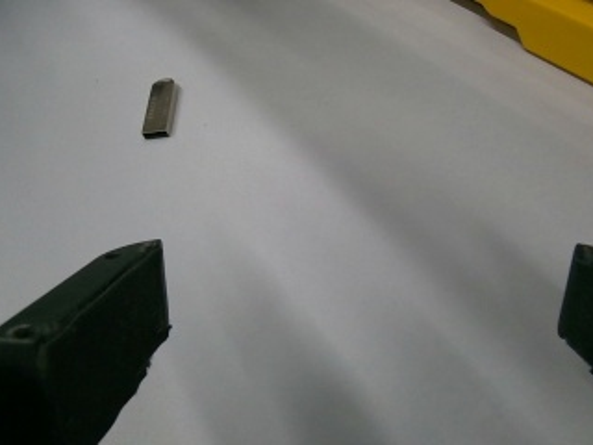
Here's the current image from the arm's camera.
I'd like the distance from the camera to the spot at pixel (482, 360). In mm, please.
122 mm
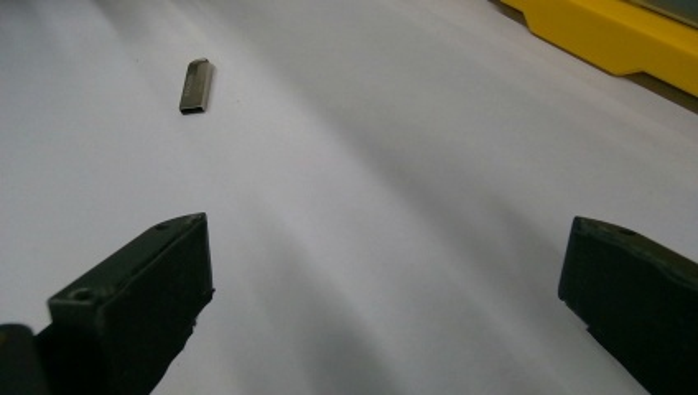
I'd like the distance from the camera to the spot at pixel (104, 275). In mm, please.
59 mm
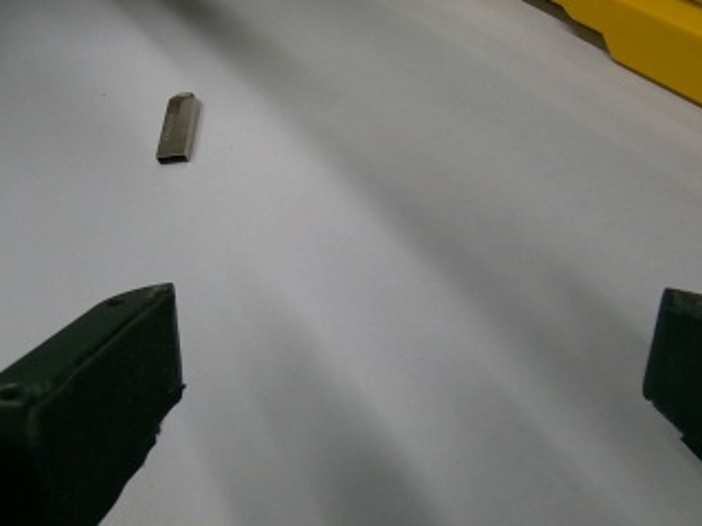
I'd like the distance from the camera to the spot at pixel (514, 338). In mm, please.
137 mm
